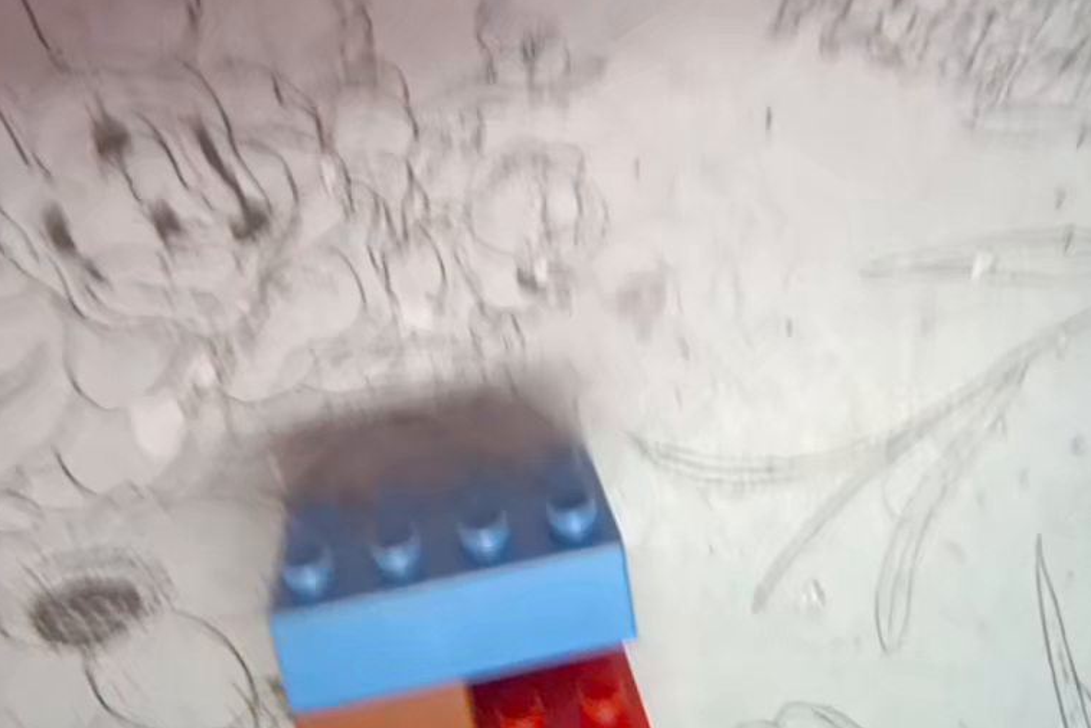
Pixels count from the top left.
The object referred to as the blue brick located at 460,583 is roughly 6.2 cm long.
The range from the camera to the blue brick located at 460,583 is 16.9 cm.
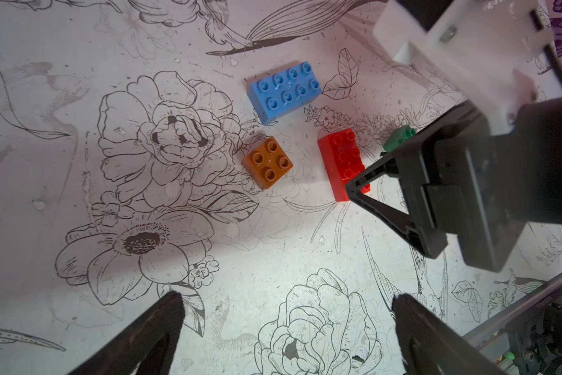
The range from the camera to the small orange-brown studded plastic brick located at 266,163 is 18.6 cm.
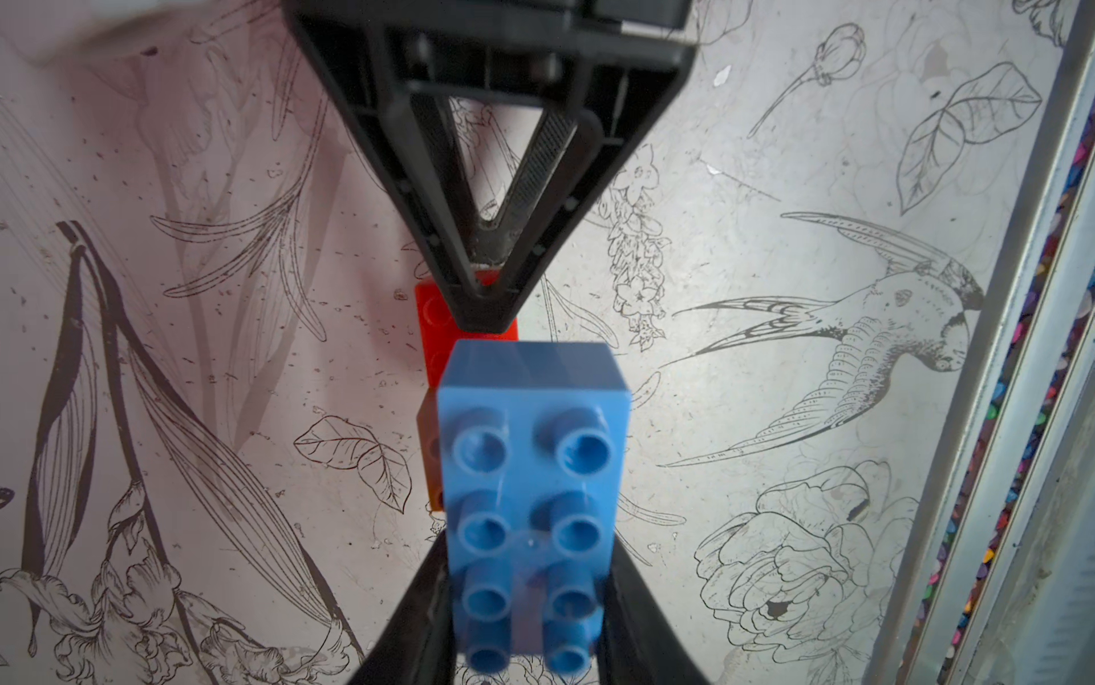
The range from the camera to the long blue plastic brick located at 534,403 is 6.2 cm.
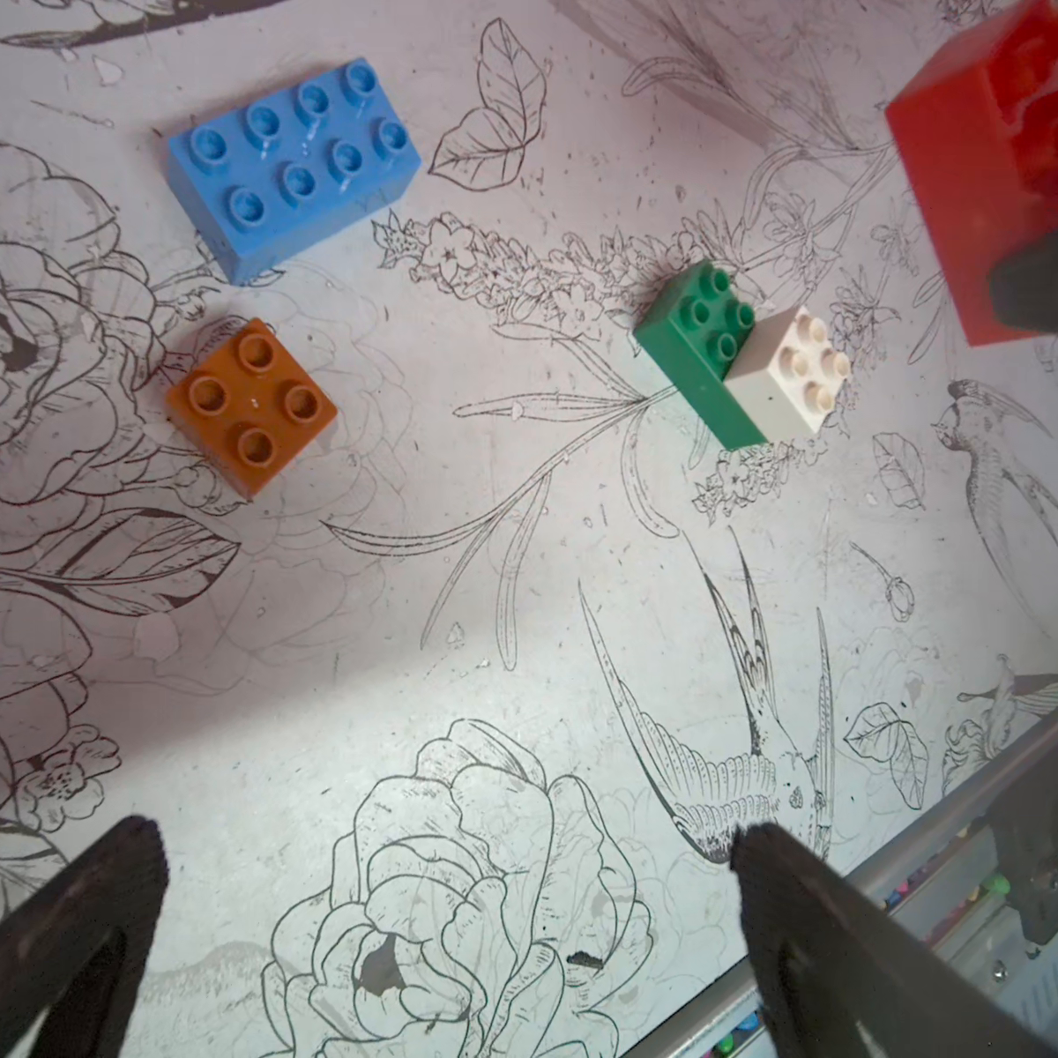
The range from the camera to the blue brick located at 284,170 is 15.7 cm.
